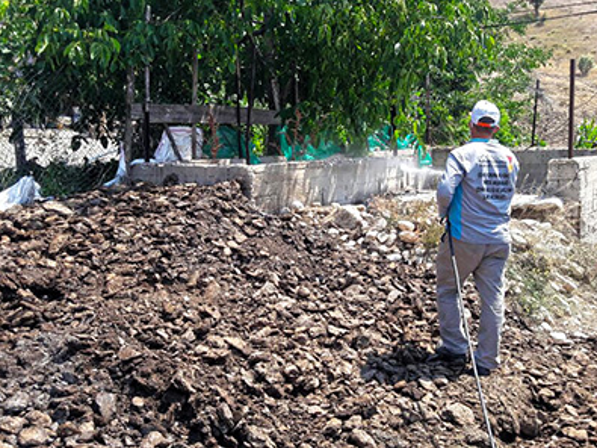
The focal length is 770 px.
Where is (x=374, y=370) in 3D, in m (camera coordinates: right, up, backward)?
(0.47, -0.90, -4.79)

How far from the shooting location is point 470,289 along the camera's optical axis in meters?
6.13

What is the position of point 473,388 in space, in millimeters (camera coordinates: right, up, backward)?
(1058, -989, -4651)

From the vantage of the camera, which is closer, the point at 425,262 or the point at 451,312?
the point at 451,312

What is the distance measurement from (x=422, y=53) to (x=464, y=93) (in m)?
6.69

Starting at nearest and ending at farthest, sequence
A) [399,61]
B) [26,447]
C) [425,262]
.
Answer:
[26,447] < [425,262] < [399,61]

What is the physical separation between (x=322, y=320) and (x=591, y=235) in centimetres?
534

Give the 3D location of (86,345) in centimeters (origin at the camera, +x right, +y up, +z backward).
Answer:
(-120, -69, -440)

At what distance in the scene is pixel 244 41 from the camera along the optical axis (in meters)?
8.18

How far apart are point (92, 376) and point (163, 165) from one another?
3.22m

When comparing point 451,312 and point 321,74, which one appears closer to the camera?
point 451,312

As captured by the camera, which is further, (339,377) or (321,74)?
(321,74)

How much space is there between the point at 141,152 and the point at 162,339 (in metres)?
3.56

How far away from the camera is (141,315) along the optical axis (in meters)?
4.80

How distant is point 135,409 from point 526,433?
221 centimetres

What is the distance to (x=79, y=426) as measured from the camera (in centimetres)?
383

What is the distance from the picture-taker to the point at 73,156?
7.89 metres

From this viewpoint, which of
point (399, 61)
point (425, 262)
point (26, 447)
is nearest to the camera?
point (26, 447)

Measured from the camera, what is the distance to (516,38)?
143 ft

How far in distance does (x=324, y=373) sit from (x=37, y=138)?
13.9 feet

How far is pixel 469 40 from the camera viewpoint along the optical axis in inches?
323

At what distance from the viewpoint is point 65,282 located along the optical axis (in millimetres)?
5152

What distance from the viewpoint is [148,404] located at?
4034 millimetres
